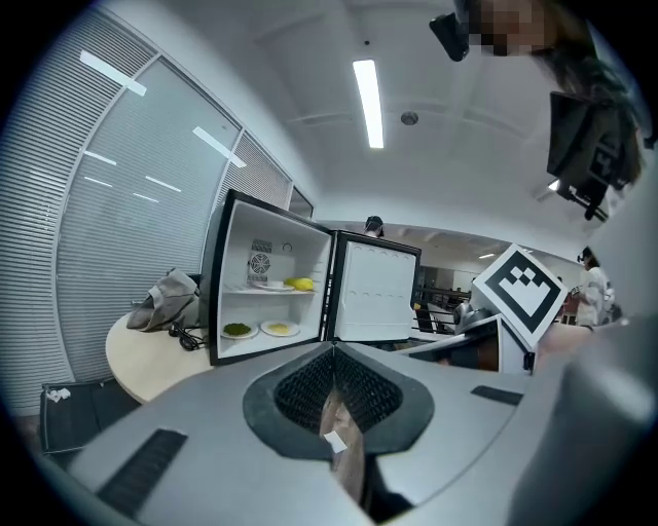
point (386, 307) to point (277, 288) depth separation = 110 mm
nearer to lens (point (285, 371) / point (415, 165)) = Point (285, 371)
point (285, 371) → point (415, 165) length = 3601 mm
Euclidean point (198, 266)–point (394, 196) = 3114 mm
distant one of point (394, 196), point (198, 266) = Point (394, 196)
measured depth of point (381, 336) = 584 mm
